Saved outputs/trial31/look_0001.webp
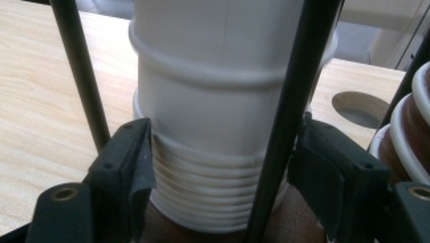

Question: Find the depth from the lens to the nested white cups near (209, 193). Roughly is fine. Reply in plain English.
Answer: Along the camera's viewing axis, the nested white cups near (209, 193) are 95 mm out.

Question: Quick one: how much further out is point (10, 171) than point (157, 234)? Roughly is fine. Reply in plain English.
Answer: The additional distance from the camera to point (10, 171), beyond point (157, 234), is 34 mm.

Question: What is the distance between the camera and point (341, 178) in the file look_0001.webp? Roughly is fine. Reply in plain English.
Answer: The camera is separated from point (341, 178) in the file look_0001.webp by 70 mm.

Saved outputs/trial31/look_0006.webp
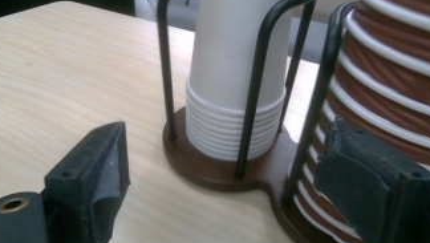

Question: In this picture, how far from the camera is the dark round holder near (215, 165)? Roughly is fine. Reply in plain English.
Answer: The estimated depth of the dark round holder near (215, 165) from the camera is 217 mm.

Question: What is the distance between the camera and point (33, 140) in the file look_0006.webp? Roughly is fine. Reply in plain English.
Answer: The depth of point (33, 140) in the file look_0006.webp is 243 mm.

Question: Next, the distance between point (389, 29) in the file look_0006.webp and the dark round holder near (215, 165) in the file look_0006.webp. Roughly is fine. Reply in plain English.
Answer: Point (389, 29) in the file look_0006.webp and the dark round holder near (215, 165) in the file look_0006.webp are 140 mm apart.

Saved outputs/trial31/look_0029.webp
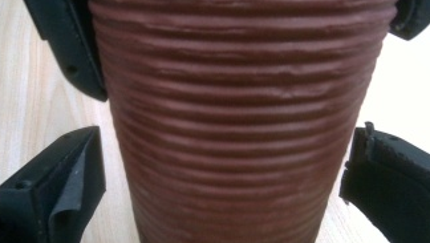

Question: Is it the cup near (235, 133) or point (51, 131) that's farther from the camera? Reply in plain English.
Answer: Given the cup near (235, 133) and point (51, 131), the farther one from the lens is point (51, 131).

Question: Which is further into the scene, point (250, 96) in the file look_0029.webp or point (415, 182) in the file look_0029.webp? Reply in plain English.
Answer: Comparing point (250, 96) in the file look_0029.webp with point (415, 182) in the file look_0029.webp, the object at greater depth is point (415, 182) in the file look_0029.webp.

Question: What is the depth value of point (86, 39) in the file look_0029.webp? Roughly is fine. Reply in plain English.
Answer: The range from the camera to point (86, 39) in the file look_0029.webp is 68 mm.

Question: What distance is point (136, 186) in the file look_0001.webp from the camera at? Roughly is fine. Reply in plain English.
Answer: Point (136, 186) in the file look_0001.webp is at a depth of 69 mm.

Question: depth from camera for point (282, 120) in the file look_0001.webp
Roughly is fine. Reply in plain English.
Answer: The distance from the camera to point (282, 120) in the file look_0001.webp is 65 mm.

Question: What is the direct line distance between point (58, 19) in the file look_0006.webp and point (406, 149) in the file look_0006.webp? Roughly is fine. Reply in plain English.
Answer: The distance separating point (58, 19) in the file look_0006.webp and point (406, 149) in the file look_0006.webp is roughly 514 mm.

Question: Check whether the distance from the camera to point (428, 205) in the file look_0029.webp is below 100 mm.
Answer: Yes.

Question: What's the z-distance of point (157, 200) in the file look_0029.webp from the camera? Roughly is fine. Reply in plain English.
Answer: Point (157, 200) in the file look_0029.webp has a depth from the camera of 61 mm.

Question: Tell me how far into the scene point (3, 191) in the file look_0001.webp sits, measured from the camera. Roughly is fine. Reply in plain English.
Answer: Point (3, 191) in the file look_0001.webp has a depth from the camera of 148 mm.

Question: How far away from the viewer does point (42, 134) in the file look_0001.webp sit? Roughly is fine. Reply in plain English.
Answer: Point (42, 134) in the file look_0001.webp lies at roughly 184 mm from the camera.

